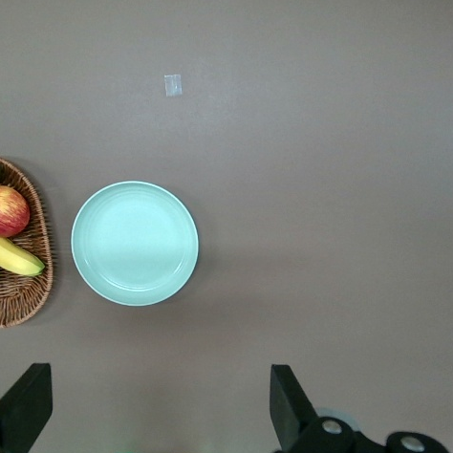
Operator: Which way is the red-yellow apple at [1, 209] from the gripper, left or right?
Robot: left
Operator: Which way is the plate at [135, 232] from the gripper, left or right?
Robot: left
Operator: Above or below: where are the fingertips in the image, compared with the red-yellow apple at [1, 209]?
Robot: below
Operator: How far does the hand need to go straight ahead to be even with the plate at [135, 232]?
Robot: 43.1 cm
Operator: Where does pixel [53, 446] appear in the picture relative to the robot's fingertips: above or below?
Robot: below
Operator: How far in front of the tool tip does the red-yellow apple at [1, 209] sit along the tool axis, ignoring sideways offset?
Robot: 36.5 cm
